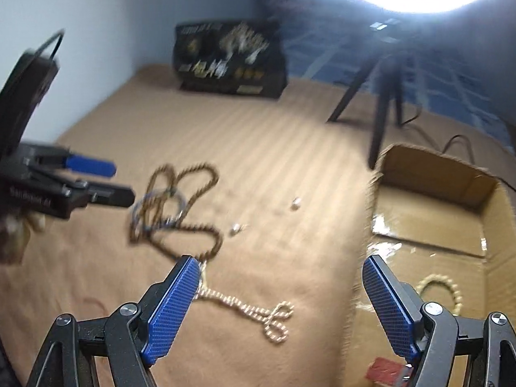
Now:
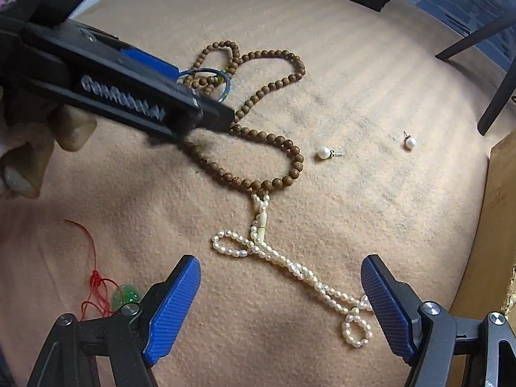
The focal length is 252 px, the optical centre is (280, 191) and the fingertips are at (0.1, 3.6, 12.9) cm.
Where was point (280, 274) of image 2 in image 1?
[220, 305]
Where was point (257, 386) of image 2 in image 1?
[220, 379]
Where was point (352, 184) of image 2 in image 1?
[256, 242]
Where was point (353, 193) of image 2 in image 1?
[257, 248]
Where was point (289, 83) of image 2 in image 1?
[210, 187]
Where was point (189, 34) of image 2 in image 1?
[141, 163]
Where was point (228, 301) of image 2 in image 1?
[192, 327]
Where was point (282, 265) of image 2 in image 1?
[220, 299]
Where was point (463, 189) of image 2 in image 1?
[348, 220]
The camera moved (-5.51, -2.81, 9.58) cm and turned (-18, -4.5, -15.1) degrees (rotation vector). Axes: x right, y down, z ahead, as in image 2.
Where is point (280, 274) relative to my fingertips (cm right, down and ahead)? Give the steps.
Same point in image 1: (220, 305)
Lens distortion: too large to triangulate
Depth ~ 13.9 cm
Right of the camera ~ 0.0 cm
Down from the camera ~ 4.8 cm
From the fingertips = (right, down, depth) - fingertips = (0.0, 4.8, 13.9) - (0.1, 3.6, 12.9) = (-0.1, 1.2, 1.0) cm
Between the fingers? maybe
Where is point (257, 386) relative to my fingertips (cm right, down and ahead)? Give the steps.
Same point in image 1: (220, 379)
Lens distortion: significant, but it mostly cancels in the depth
With the camera's turn undone = (220, 379) rotated by (18, 4.5, 15.1) degrees = (218, 260)
Shift in y = 260 - 386 = -126 px
Pixels from centre = 260 - 191 = 69 px
Depth = (focal length * move down - pixels from centre * move ahead) / shift = (252 * (-2.81) - 69 * 9.58) / (-126) = (-708.12 - 661.02) / (-126) = -1369.14 / (-126) = 10.9 cm
Right of the camera ~ -1.3 cm
Down from the camera ~ 11.0 cm
From the fingertips = (right, down, depth) - fingertips = (-1.3, 11.0, 10.9) - (0.1, 3.6, 12.9) = (-1.4, 7.4, -2.0) cm
Between the fingers? no
